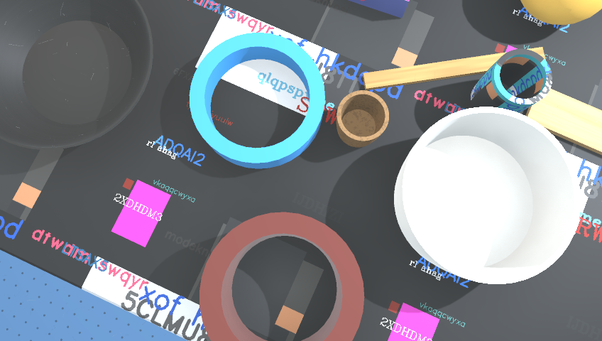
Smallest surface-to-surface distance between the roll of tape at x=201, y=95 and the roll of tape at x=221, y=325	0.04 m
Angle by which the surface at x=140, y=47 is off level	48°
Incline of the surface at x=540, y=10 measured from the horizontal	87°
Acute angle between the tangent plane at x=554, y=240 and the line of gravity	3°
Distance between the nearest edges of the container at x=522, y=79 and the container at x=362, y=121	0.07 m
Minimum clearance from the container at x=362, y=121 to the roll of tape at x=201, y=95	0.01 m
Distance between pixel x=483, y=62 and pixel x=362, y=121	0.11 m
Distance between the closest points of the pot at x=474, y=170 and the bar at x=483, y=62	0.04 m
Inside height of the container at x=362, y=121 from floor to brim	0.03 m
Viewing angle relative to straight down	9°
